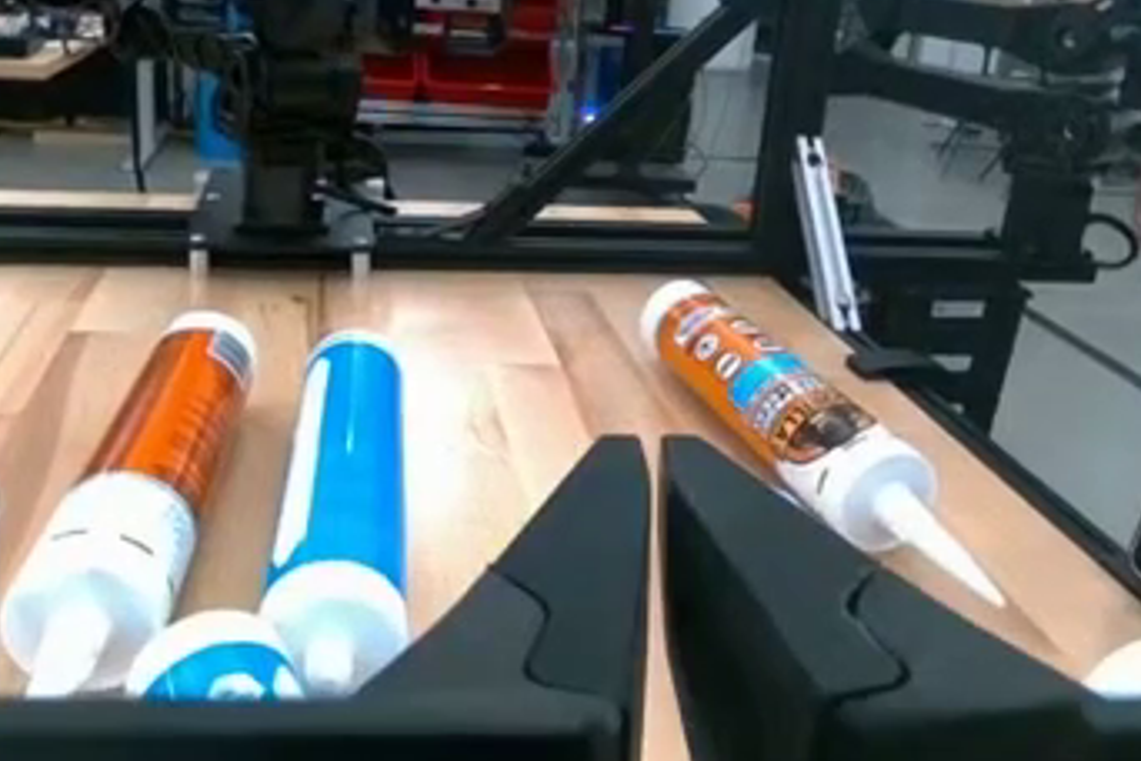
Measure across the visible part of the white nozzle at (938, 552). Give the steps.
Physical size ≈ 5.6 cm
Edges: (881, 490), (978, 595)
Apparent size = √((978 − 881)² + (595 − 490)²) = 143 px
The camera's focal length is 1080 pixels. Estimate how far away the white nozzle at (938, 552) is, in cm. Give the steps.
Depth = focal length × physical size ÷ apparent size = 1080 × 5.6 ÷ 143 = 42.3 cm
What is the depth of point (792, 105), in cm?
77.7
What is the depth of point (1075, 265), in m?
0.874
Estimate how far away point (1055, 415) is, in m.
2.785
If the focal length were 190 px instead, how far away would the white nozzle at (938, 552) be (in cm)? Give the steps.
Depth = focal length × physical size ÷ apparent size = 190 × 5.6 ÷ 143 = 7.4 cm
